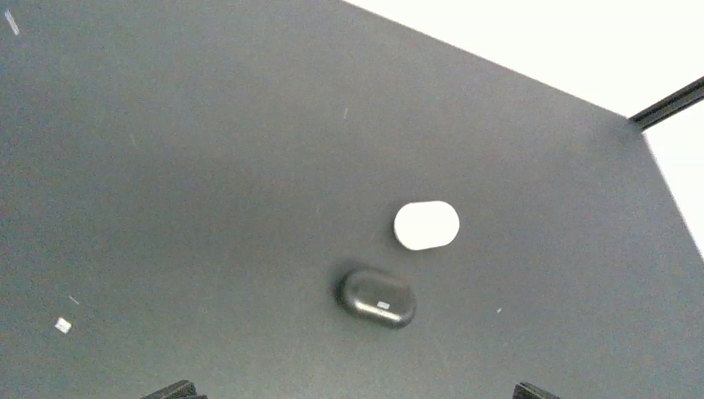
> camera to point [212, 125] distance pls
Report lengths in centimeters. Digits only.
29.6
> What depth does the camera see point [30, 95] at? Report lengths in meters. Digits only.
0.246
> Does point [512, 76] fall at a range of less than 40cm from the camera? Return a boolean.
False
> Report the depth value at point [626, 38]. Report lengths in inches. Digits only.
21.7
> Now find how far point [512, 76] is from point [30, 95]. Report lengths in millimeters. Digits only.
569
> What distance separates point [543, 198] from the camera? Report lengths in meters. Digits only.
0.456
